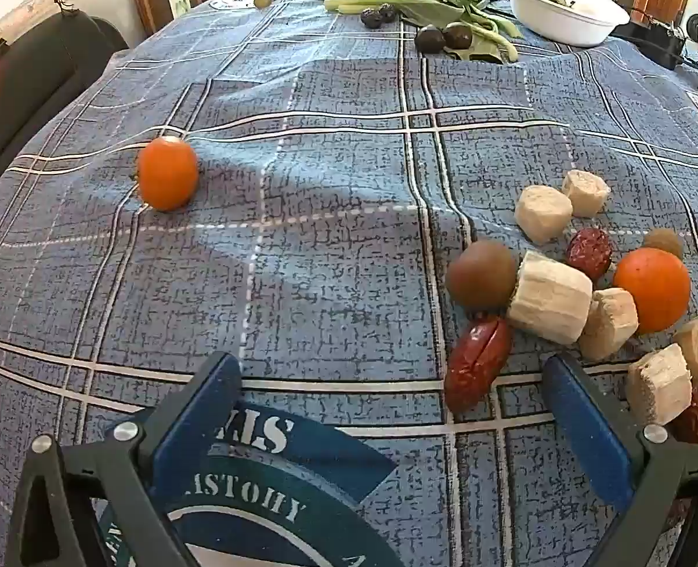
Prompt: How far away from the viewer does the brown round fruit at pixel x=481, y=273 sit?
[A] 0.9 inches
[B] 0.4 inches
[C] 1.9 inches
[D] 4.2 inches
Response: [D] 4.2 inches

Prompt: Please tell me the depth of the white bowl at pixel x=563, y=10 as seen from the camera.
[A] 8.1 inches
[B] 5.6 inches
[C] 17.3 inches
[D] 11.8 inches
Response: [A] 8.1 inches

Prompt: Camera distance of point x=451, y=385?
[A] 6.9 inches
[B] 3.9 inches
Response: [B] 3.9 inches

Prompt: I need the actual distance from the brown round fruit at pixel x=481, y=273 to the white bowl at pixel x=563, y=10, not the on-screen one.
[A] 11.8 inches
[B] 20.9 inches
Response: [A] 11.8 inches

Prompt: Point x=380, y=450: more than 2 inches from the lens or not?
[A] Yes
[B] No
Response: [A] Yes

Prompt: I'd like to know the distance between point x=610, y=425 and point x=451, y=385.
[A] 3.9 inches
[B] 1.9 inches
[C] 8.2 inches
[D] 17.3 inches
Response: [B] 1.9 inches

